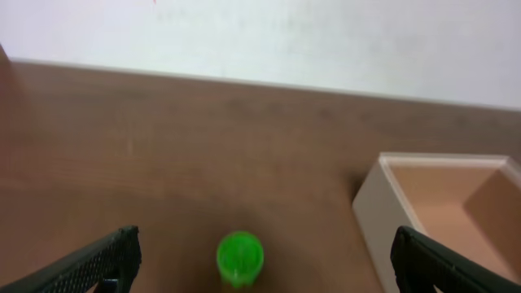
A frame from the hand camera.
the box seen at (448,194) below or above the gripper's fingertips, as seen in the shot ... Above
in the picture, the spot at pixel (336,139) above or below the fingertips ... Above
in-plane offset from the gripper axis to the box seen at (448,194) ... Right: 0.27 m, then down: 0.16 m
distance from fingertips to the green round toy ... 0.22 m
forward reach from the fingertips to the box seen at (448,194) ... 0.25 m
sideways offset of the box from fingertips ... Right: 0.27 m
